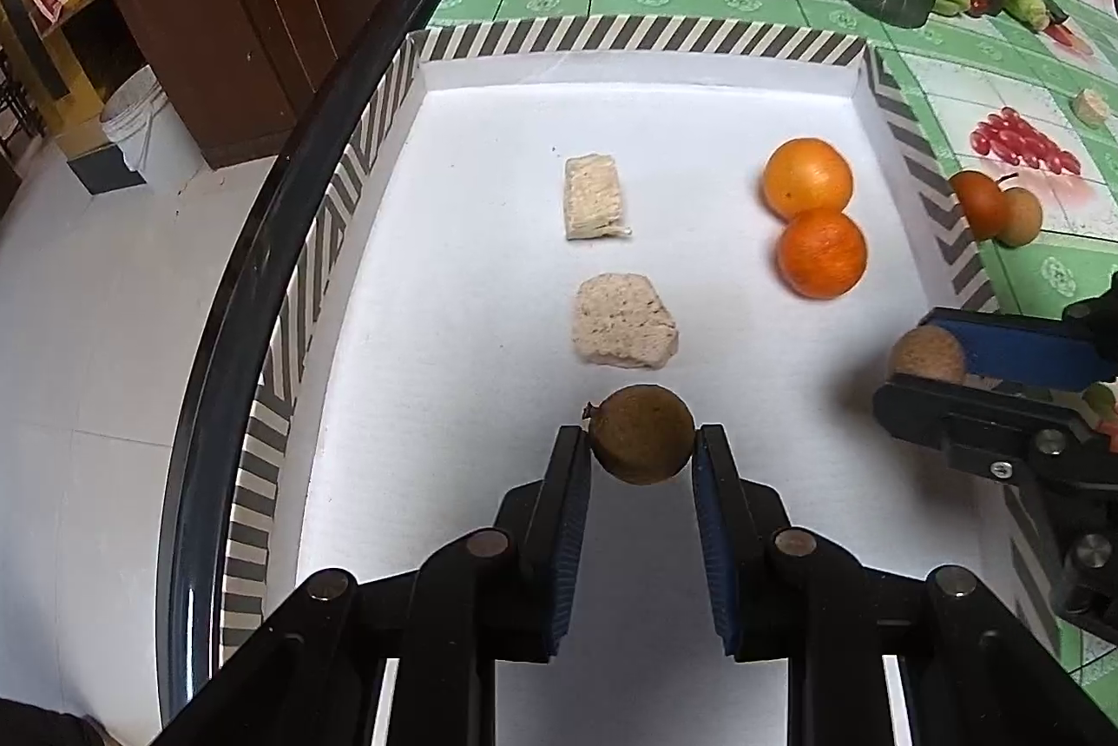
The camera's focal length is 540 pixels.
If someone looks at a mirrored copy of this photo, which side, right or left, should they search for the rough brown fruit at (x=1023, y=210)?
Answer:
Left
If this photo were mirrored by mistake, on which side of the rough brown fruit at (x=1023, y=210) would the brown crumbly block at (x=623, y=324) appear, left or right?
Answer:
Right
